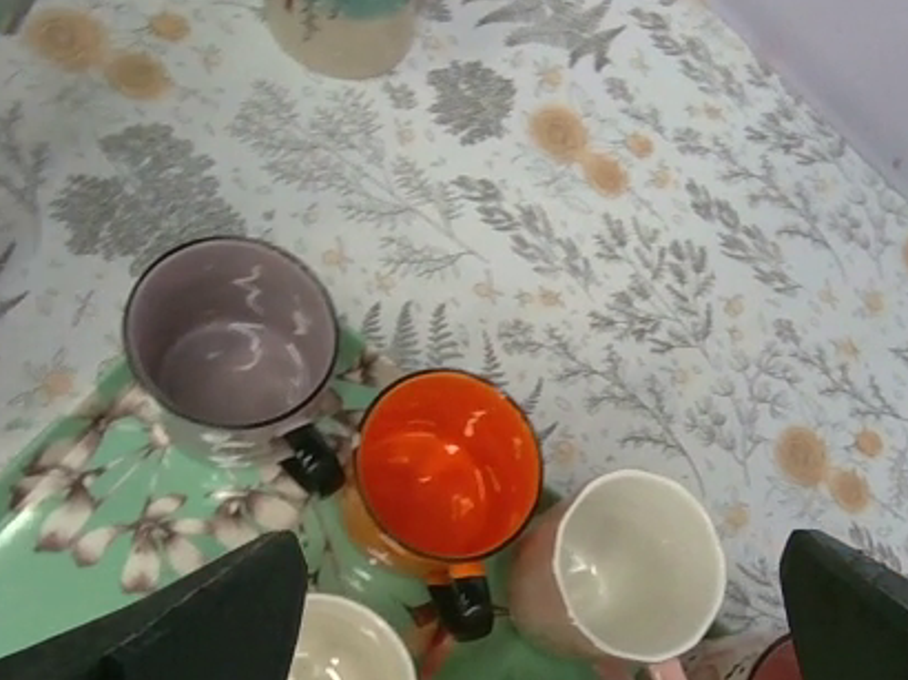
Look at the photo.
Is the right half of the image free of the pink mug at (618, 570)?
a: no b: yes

a

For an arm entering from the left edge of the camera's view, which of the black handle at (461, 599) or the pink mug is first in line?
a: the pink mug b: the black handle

b

